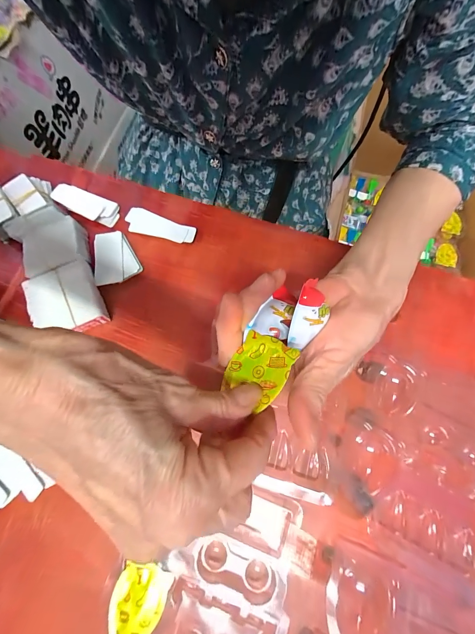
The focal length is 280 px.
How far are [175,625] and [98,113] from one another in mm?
1032

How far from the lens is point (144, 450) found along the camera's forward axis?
0.094m

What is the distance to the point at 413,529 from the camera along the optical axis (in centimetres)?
23.8

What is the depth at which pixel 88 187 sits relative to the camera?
340mm

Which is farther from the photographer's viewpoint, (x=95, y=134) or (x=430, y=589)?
(x=95, y=134)

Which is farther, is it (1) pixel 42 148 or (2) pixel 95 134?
(2) pixel 95 134

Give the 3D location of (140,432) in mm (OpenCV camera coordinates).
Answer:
(-32, 38, 95)

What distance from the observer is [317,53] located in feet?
0.631

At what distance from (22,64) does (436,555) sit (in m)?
0.984

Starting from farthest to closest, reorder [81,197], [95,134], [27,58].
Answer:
[95,134] → [27,58] → [81,197]

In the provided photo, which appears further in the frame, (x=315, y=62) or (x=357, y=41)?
(x=315, y=62)

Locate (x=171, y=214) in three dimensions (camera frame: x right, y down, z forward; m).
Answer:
(-0.077, -0.121, 0.326)

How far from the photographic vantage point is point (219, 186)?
0.333 metres

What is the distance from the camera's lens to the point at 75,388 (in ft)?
0.306

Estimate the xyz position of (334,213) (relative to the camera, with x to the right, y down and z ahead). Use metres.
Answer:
(0.143, -0.153, 0.405)

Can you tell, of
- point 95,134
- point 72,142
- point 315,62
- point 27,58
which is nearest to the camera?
point 315,62

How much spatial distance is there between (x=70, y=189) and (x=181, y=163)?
0.136 metres

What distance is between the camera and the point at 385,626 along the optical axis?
0.218 metres

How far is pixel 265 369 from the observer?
6.43 inches

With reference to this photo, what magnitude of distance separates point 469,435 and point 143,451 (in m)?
0.288

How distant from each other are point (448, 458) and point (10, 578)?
0.382 metres

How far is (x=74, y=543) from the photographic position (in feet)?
0.810

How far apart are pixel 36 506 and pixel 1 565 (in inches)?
1.88
